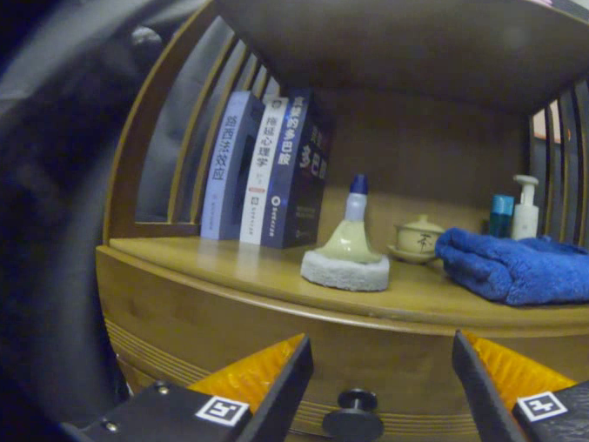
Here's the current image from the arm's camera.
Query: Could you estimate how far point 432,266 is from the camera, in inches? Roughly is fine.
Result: 14 inches.
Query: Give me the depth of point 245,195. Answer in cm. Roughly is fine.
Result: 41 centimeters.
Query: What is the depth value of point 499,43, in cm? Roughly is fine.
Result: 25 centimeters.
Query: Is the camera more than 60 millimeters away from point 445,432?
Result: Yes.
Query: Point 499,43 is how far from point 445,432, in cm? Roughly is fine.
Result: 52 centimeters.
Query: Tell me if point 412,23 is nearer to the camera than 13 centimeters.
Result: No.
